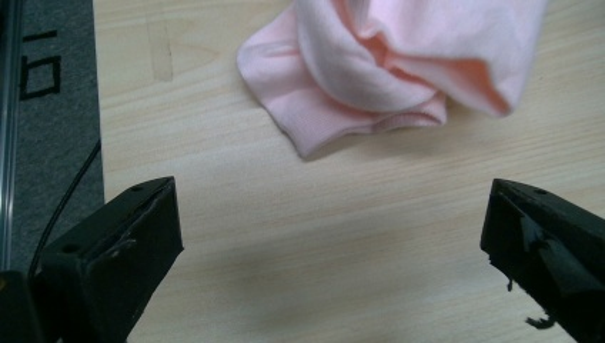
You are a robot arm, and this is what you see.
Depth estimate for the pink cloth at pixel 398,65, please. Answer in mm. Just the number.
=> 110
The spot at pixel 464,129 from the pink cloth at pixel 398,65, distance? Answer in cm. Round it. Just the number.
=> 5
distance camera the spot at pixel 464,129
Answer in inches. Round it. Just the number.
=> 5
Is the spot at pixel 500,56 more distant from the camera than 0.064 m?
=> yes
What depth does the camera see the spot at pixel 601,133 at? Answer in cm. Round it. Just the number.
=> 14
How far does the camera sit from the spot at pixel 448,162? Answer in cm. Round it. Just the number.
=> 14
